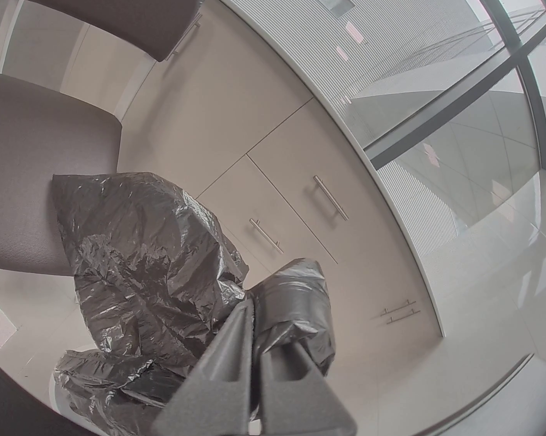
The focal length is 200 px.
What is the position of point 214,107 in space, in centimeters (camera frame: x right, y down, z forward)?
(-14.7, -28.4, 45.3)

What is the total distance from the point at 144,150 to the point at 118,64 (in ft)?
0.99

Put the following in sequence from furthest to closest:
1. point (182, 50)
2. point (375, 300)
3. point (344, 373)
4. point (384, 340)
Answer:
point (344, 373), point (384, 340), point (375, 300), point (182, 50)

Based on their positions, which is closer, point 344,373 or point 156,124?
point 156,124

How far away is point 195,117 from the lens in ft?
1.56

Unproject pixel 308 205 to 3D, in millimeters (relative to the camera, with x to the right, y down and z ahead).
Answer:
(99, -34, 552)

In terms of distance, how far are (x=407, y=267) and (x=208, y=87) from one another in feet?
2.65

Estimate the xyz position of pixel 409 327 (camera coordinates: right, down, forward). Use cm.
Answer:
(62.5, 50.3, 76.5)

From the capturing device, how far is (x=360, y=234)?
567 millimetres

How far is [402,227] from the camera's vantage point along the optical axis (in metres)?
0.53

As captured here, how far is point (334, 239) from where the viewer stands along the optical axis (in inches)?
23.36

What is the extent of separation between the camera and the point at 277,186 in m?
0.54

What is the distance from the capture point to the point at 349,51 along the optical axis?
2.198ft

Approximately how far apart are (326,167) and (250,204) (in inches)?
9.44

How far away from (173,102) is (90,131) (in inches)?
10.04

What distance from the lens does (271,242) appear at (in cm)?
63.1

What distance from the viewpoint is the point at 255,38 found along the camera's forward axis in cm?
35.1

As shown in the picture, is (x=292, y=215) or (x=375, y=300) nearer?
(x=292, y=215)

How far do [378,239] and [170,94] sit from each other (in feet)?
2.40

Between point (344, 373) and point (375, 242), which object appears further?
point (344, 373)

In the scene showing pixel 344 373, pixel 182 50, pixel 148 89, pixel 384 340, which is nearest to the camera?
pixel 182 50

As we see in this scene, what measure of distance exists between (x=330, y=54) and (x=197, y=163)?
2.442 ft

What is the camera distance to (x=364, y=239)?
575mm
